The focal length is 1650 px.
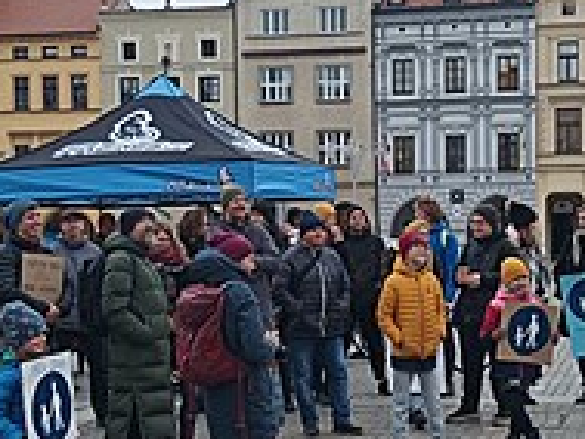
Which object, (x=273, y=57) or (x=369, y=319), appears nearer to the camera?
(x=369, y=319)

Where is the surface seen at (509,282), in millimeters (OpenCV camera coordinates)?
(1580, 463, 12001)

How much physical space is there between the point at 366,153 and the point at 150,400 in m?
56.8

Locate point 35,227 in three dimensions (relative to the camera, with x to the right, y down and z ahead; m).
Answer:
(-1.96, 0.06, 12.67)

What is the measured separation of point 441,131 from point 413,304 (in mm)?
55156

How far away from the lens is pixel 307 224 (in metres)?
13.1

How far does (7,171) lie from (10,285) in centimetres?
488

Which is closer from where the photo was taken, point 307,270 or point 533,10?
point 307,270

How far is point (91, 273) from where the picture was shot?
12.0 m

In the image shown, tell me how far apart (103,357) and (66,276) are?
73 cm

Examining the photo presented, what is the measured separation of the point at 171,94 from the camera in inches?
699

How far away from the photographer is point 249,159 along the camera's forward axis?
16.5 m

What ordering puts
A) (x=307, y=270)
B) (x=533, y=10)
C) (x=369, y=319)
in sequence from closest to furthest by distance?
(x=307, y=270) → (x=369, y=319) → (x=533, y=10)

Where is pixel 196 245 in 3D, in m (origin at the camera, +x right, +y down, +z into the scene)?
(-0.78, 0.22, 13.54)

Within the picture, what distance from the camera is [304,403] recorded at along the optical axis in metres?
13.8

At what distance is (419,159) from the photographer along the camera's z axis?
2631 inches

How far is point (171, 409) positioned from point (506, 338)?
2.43 m

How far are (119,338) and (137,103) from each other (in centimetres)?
670

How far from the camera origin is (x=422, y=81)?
66757 mm

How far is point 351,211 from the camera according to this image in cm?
1594

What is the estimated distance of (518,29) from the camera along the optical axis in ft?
214

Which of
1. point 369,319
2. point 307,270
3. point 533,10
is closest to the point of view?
point 307,270

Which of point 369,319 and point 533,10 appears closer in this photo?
point 369,319
